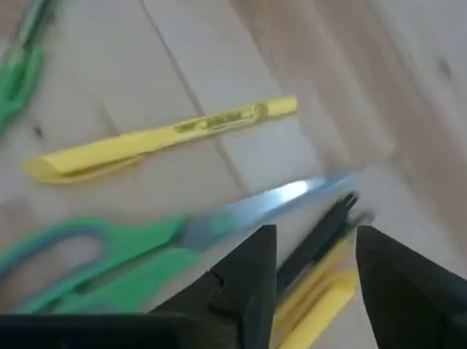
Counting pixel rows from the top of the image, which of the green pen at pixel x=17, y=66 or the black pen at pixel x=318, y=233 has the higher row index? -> The black pen.
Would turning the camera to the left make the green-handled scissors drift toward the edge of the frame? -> No.
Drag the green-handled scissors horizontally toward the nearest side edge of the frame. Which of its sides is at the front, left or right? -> Left.
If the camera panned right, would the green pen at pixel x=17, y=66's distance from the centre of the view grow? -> Yes.
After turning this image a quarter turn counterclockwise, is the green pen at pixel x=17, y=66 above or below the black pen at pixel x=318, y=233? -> Below.
